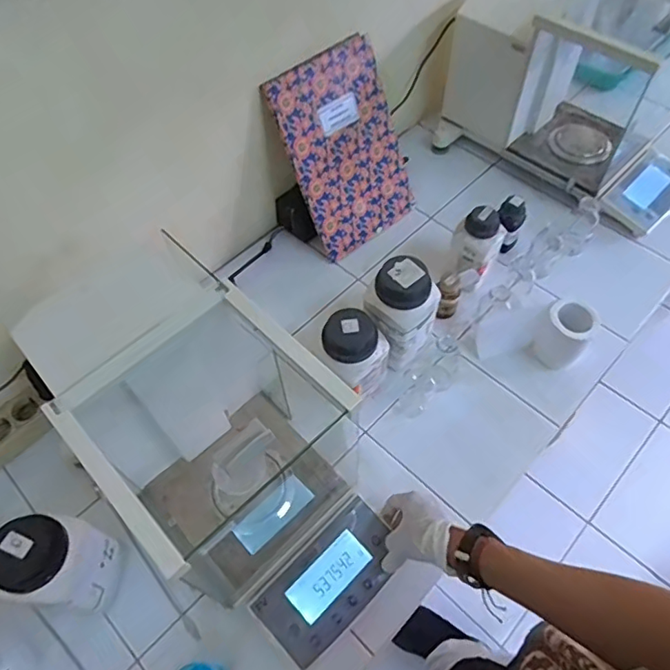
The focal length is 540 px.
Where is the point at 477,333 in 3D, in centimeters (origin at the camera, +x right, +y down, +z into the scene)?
(22.5, -0.2, 84.9)

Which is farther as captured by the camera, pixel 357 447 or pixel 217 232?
pixel 217 232

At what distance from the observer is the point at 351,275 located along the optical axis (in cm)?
95.4

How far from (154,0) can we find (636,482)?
1871mm

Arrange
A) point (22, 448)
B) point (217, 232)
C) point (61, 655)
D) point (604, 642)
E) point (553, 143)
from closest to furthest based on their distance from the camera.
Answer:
point (604, 642)
point (61, 655)
point (22, 448)
point (217, 232)
point (553, 143)

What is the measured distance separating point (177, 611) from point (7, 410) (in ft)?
1.253

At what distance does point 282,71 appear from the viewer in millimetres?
799

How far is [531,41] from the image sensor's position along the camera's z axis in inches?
34.02

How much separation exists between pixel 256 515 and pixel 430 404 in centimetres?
29.6

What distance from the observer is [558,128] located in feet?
3.388

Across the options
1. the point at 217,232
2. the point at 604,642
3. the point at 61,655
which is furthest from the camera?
the point at 217,232

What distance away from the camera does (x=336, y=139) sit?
0.883 metres

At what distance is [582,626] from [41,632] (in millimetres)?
609

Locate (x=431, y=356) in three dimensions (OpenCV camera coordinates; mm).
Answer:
(146, 33, 810)

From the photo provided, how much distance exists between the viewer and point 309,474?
70.5 cm

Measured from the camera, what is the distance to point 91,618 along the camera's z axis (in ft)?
2.188

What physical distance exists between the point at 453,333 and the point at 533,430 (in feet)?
0.641

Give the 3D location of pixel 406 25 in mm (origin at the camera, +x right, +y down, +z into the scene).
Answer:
(134, -583, 1011)

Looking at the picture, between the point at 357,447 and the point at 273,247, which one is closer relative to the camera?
the point at 357,447

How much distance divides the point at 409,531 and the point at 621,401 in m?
1.266

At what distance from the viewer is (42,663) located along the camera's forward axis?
2.067ft

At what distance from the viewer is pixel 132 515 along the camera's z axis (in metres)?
0.445

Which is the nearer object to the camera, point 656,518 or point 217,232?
point 217,232
